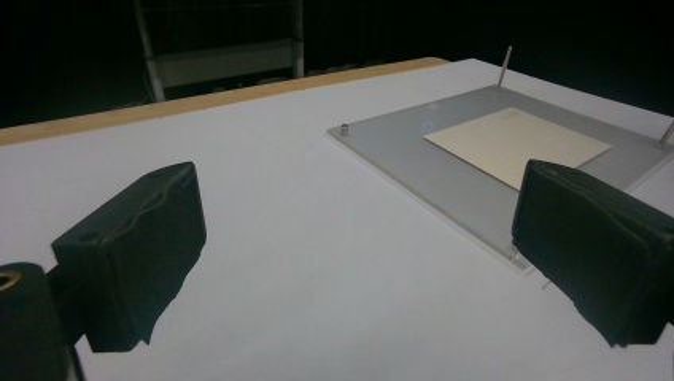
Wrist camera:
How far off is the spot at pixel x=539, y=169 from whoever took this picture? 8.1 cm
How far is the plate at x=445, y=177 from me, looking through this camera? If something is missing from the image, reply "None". 33.8 cm
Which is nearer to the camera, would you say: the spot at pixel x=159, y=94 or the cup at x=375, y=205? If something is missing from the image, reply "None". None
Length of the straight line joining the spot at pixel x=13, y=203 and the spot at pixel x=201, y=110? 21.8 cm
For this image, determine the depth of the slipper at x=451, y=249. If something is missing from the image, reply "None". None
